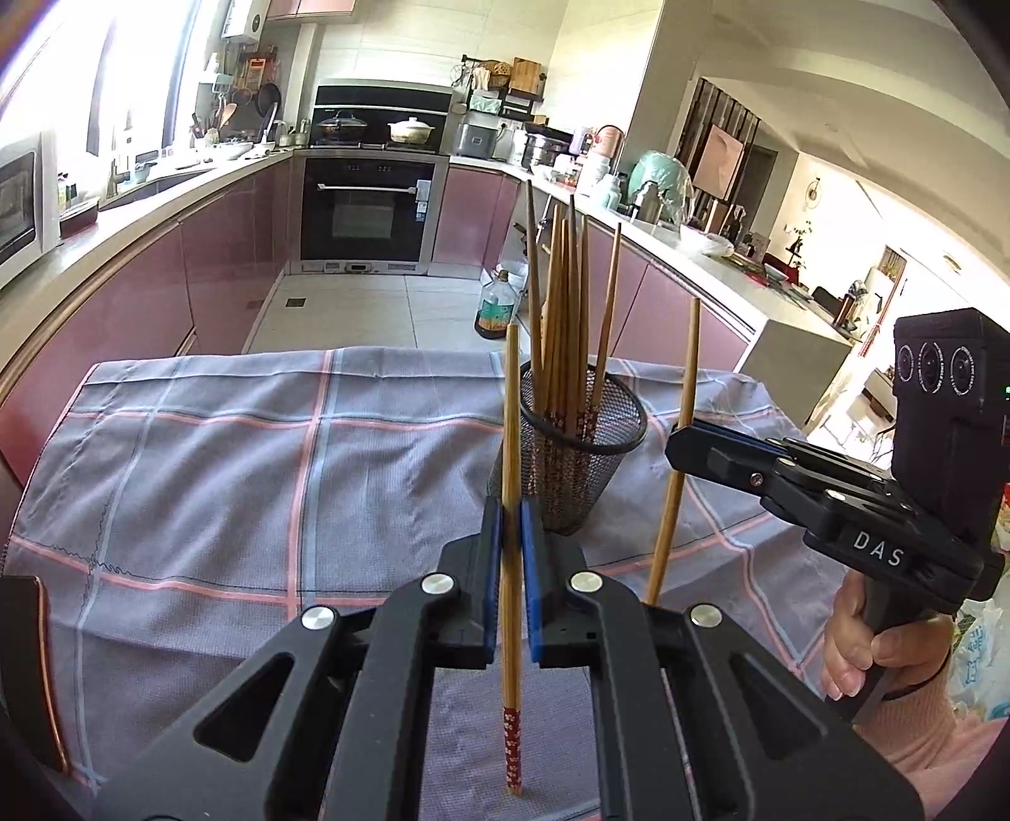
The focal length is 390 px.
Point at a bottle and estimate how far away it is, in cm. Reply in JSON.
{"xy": [496, 309], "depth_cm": 182.2}
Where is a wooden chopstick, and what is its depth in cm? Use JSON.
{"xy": [689, 389], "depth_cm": 16.5}
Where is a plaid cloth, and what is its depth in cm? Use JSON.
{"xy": [201, 497], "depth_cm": 20.2}
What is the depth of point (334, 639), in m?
0.06
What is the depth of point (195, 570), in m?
0.16
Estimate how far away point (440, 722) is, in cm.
15.1
